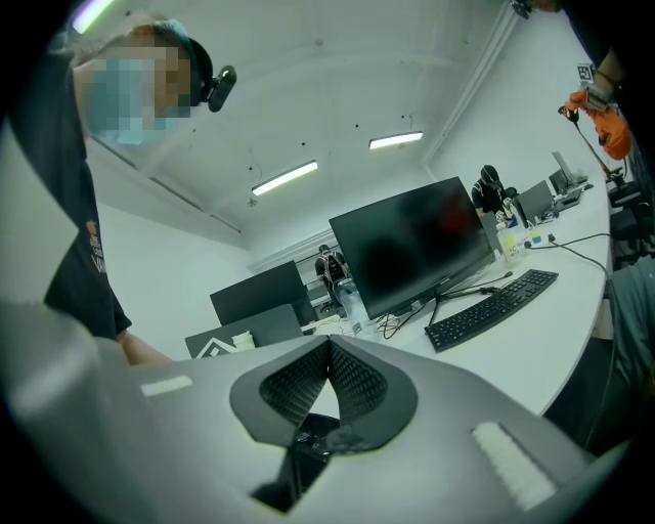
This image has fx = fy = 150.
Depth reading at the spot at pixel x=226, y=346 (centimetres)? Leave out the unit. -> 21.4
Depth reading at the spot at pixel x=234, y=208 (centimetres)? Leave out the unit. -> 321.2
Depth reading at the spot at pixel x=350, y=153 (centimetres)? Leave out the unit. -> 306.4
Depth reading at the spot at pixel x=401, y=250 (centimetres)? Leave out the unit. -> 50.2
